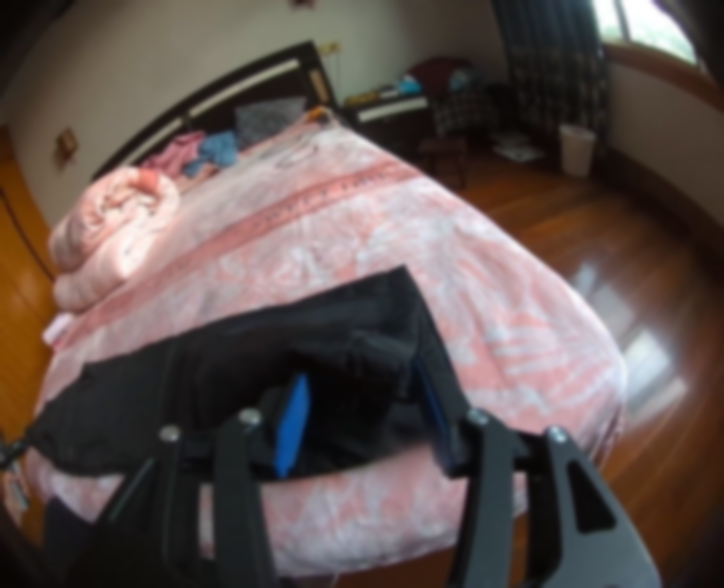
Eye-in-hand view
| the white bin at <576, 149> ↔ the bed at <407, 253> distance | 1592 millimetres |
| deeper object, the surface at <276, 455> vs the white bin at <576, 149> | the white bin at <576, 149> |
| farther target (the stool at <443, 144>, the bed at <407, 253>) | the stool |
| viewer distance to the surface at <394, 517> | 160 millimetres |
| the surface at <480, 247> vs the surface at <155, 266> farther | the surface at <155, 266> |
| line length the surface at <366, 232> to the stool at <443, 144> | 1198 millimetres |
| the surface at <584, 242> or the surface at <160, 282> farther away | the surface at <584, 242> |
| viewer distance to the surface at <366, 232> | 424 millimetres |
